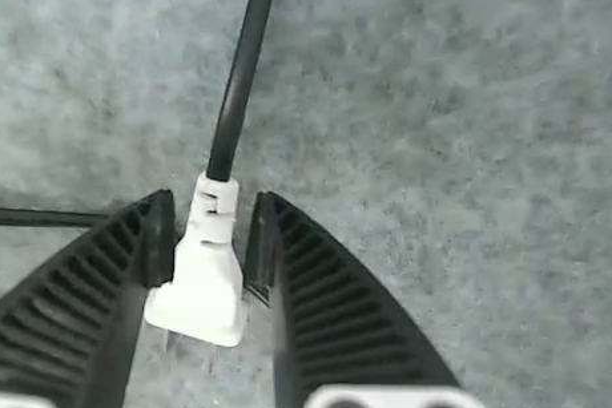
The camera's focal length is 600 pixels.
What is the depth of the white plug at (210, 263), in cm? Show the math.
Actual size ≈ 3.8 cm
Edge pixels: (189, 336), (236, 181)
Size in pixels = sqrt((236 - 189)^2 + (336 - 181)^2) = 162 px
Depth = focal length * actual size / size in pixels = 600 * 3.8 / 162 = 14.1 cm
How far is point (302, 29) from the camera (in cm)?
13.8
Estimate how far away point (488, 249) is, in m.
0.147
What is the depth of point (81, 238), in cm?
10.8
